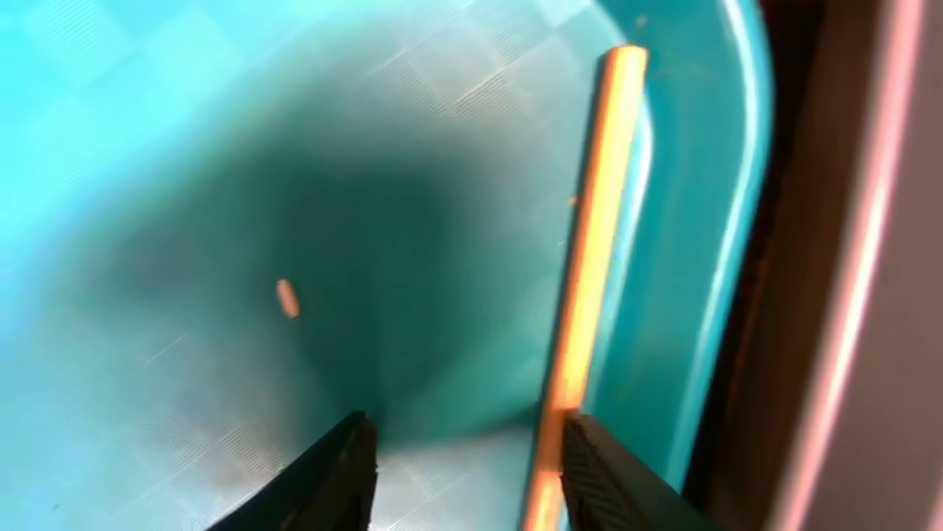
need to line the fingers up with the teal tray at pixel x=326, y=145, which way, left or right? Left.
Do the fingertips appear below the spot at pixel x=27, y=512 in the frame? No.
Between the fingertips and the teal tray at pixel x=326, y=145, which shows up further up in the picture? The teal tray at pixel x=326, y=145.
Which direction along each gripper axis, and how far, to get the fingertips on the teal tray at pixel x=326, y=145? Left by 2.5 cm, then up by 5.5 cm, then forward by 1.3 cm.
